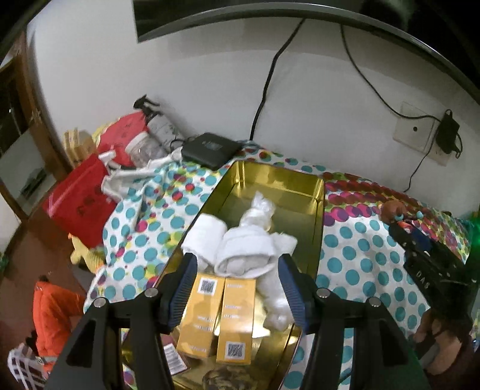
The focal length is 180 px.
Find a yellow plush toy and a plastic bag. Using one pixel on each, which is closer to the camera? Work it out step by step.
Yellow plush toy: at (94, 262), depth ≈ 34.5 cm
Plastic bag: at (259, 214), depth ≈ 23.2 cm
Compare the depths: 23.2 < 34.5
Closer to the camera: plastic bag
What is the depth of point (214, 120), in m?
0.410
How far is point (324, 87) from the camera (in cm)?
25.5
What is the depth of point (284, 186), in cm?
31.1
